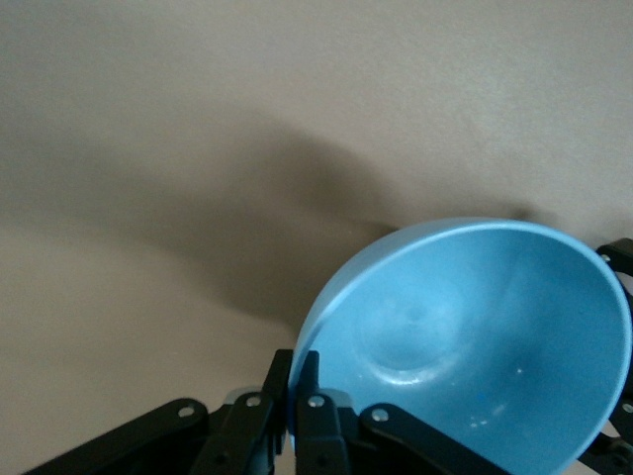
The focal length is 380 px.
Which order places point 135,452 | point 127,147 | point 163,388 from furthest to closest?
1. point 163,388
2. point 127,147
3. point 135,452

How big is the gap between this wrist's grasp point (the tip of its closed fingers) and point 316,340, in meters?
0.022

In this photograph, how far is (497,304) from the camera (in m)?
0.168

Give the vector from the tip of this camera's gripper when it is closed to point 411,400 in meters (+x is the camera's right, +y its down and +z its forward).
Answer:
(0.054, 0.013, 0.017)

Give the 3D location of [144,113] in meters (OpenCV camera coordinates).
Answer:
(-0.105, -0.077, 0.229)

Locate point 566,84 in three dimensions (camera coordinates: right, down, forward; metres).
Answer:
(0.156, -0.099, 0.240)

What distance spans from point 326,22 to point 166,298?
0.704 feet

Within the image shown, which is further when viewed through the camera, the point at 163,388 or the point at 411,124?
the point at 163,388

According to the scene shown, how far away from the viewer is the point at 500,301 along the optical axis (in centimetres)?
16.6

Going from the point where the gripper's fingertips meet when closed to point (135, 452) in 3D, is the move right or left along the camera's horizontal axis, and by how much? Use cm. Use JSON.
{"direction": "left", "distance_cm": 3.5}

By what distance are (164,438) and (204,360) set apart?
0.221m

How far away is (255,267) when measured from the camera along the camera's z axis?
0.910 feet

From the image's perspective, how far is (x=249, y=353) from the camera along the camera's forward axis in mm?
310

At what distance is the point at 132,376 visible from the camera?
1.021ft

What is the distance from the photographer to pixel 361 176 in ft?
0.837

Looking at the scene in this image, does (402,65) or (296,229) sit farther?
(296,229)

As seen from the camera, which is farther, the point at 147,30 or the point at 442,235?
the point at 147,30

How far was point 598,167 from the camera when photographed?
0.870 feet

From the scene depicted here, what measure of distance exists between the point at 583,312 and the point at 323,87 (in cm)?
17.7

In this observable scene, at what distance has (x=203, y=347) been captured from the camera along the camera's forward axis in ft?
0.998

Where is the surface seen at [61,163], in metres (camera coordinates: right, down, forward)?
(-0.161, -0.049, 0.238)

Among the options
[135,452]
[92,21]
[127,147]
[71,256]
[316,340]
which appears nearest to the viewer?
[135,452]

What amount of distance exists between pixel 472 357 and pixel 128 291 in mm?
234

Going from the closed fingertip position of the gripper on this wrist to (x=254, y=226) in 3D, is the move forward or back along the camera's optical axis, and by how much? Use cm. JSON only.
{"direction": "forward", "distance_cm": 10.0}

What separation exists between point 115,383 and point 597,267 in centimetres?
33.9

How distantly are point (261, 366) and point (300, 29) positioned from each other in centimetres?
24.8

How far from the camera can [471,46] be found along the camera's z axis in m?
0.226
